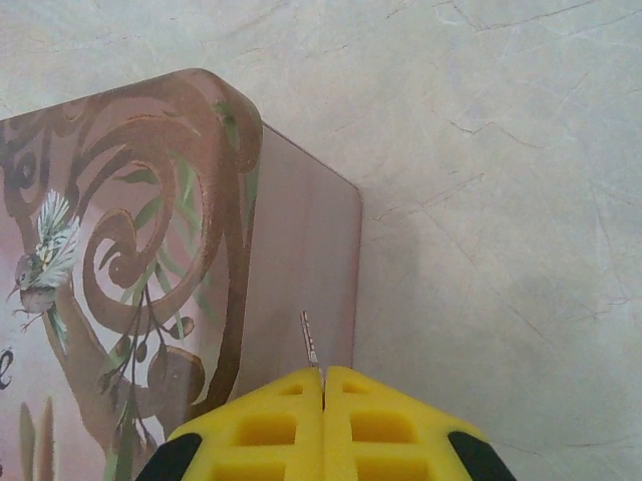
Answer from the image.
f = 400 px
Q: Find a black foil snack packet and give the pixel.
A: Can't see any black foil snack packet.
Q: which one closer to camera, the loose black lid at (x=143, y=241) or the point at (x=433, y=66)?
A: Not found.
